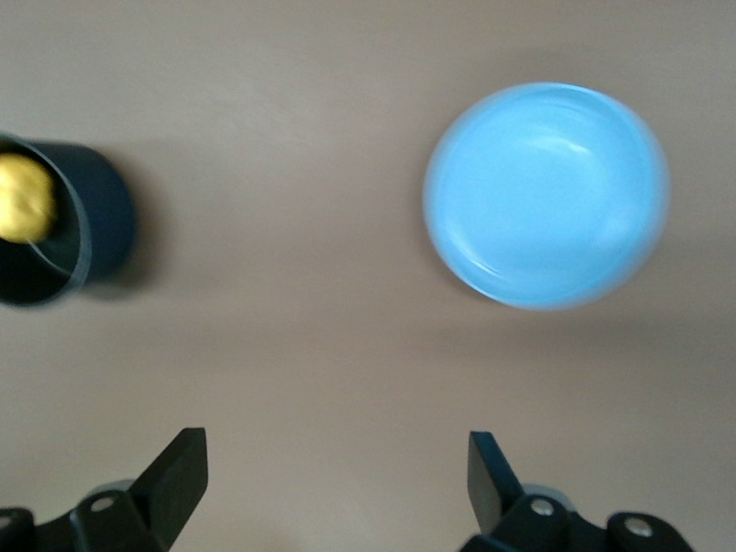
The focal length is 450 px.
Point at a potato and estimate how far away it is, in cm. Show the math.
Position in the image: (23, 198)
Edge pixels: (28, 158), (28, 243)
Size in pixels = 243 − 158 = 85 px
True size ≈ 8.6 cm
Distance = focal length × true size ÷ size in pixels = 450 × 8.6 ÷ 85 = 45.5 cm
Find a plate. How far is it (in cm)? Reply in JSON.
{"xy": [546, 196], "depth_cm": 41.3}
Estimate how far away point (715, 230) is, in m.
0.402
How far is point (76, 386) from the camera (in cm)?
56.4
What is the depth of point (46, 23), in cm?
45.8
